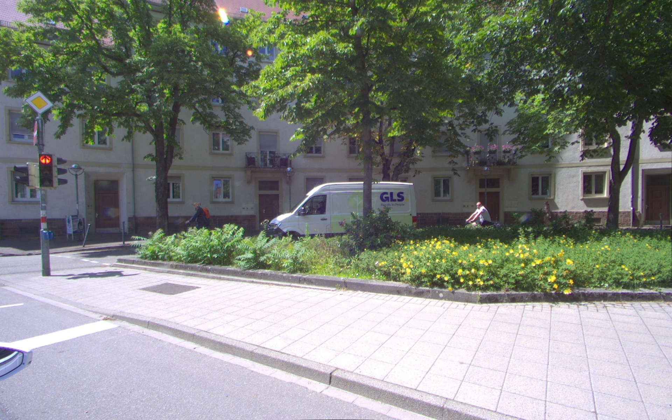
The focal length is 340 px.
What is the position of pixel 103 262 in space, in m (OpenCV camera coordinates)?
(-7.33, 1.40, 10.79)

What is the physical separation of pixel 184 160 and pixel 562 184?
2437cm

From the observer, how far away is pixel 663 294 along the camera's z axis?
181 inches

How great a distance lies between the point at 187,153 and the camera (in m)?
21.7

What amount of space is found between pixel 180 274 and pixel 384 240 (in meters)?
4.98

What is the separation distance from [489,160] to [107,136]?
23.8 meters

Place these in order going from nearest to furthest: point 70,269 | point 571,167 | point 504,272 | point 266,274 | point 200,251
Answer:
point 504,272 < point 266,274 < point 200,251 < point 70,269 < point 571,167

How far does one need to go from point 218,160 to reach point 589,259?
21138mm

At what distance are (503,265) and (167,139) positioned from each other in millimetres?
21495

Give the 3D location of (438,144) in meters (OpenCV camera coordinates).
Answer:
(2.76, -1.89, 9.34)

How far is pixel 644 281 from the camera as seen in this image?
4.87 metres

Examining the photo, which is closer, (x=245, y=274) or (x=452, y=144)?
(x=245, y=274)

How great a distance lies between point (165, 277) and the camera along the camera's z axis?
26.4 feet

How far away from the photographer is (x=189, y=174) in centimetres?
2179

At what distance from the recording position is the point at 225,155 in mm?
22536

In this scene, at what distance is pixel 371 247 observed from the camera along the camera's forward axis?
24.3 ft

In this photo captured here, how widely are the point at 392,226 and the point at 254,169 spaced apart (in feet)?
51.9

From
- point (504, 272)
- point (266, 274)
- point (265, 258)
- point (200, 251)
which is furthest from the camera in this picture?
point (200, 251)

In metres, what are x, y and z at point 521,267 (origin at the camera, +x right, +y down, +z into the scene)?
(2.66, 0.71, 4.94)

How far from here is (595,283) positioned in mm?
4969

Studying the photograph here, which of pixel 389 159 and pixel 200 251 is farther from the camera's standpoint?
pixel 389 159

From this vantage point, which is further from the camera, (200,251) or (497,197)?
(497,197)

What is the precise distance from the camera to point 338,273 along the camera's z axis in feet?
22.1
